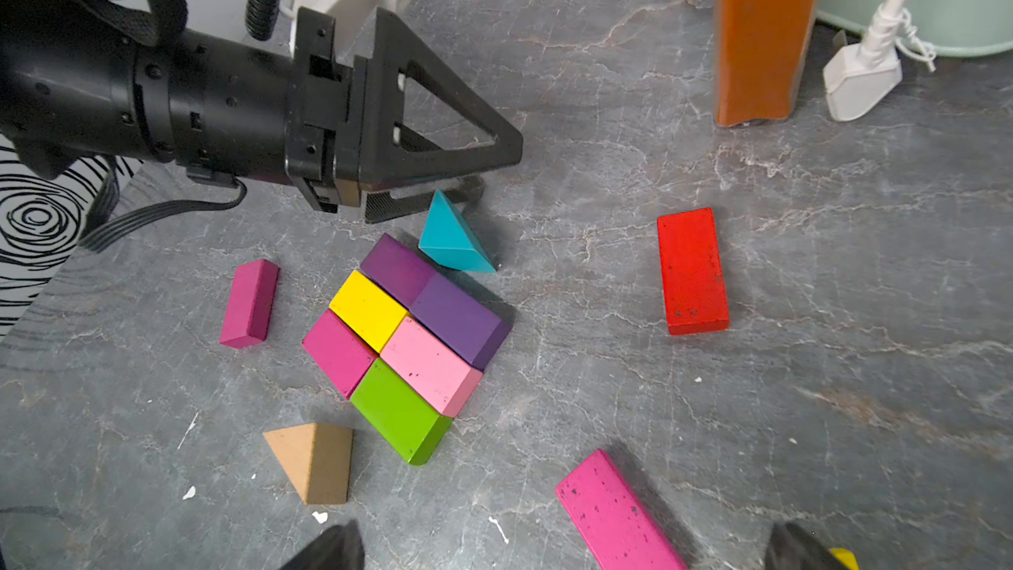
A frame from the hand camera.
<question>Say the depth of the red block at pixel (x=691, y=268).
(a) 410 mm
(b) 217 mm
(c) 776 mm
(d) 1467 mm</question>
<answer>(b)</answer>
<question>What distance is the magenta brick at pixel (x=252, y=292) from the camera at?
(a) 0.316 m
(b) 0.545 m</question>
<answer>(a)</answer>
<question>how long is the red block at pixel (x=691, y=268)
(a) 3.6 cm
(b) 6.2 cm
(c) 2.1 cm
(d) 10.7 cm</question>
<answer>(b)</answer>
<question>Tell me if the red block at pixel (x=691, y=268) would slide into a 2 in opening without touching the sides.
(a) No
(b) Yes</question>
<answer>(b)</answer>
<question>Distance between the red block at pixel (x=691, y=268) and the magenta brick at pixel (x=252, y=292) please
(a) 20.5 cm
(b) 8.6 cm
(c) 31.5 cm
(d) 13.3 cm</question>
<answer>(c)</answer>
